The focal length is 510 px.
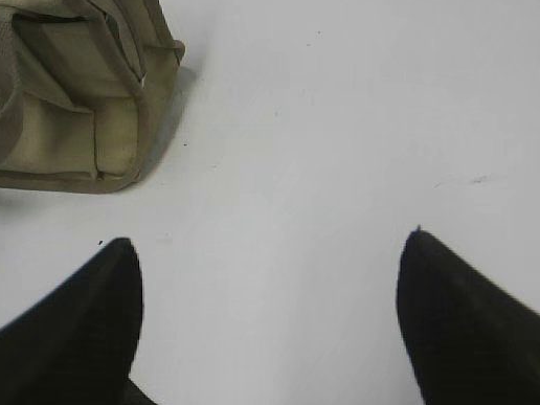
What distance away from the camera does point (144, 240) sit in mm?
377

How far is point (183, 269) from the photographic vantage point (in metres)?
0.362

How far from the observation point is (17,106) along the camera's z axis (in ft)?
1.030

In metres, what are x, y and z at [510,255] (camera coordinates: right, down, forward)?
(0.161, 0.036, 0.349)

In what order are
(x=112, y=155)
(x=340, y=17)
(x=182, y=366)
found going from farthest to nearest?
(x=340, y=17)
(x=112, y=155)
(x=182, y=366)

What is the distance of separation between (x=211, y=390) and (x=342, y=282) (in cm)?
10.7

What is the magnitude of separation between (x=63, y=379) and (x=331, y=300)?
0.890 ft

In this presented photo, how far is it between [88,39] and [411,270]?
10.45 inches

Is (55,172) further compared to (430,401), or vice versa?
(55,172)

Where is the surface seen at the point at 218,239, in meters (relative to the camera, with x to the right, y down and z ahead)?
(-0.037, 0.026, 0.373)

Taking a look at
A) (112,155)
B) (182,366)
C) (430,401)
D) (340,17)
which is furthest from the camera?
(340,17)

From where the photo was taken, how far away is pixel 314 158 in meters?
0.405

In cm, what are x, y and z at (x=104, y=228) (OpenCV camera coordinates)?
(-12.3, 1.9, 38.5)

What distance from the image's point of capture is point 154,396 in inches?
12.56

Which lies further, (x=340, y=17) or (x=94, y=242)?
(x=340, y=17)

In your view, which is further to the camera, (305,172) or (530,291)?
(305,172)

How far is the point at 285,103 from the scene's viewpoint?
438mm

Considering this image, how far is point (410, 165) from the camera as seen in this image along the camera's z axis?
1.291 feet

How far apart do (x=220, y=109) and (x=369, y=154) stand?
13.5 cm

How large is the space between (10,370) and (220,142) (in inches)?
14.01

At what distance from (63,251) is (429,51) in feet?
1.147

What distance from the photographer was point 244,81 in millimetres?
457

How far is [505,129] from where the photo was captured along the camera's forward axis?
405 millimetres
